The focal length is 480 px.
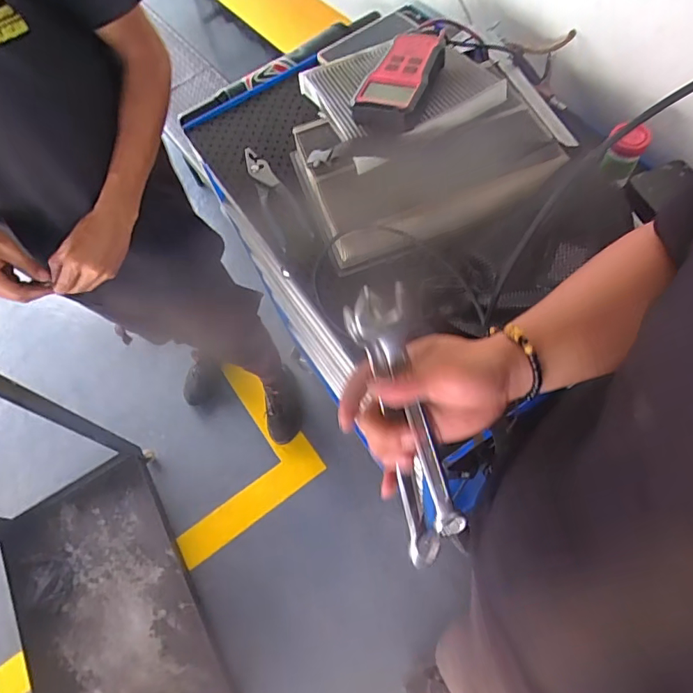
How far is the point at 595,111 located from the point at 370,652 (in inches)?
51.95

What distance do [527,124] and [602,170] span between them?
0.109m

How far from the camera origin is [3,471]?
1533mm

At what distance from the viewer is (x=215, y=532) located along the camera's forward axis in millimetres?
1403

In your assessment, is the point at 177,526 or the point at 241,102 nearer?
the point at 241,102

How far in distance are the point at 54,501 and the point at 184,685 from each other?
2.119 ft

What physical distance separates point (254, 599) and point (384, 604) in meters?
0.358

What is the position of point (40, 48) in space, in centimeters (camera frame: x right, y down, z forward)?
(-35.5, -34.5, 55.8)

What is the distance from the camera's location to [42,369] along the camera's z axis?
1772 millimetres

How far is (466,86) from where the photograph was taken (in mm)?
619

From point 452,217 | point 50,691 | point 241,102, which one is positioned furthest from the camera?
point 50,691

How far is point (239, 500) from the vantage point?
56.56 inches

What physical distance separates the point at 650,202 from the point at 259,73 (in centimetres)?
65.0

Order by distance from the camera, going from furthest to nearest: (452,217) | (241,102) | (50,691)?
(50,691) > (241,102) > (452,217)

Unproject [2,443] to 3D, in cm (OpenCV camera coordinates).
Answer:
(-111.2, 31.2, 155.8)

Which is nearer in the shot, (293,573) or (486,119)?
(486,119)

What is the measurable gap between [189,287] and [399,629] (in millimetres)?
1044

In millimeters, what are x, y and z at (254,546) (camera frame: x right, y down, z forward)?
(-262, 574, 1380)

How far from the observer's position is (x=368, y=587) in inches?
52.95

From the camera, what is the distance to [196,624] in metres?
1.262

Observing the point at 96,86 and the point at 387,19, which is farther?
the point at 387,19

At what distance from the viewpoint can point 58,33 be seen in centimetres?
57.6

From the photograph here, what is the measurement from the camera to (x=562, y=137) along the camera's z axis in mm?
601
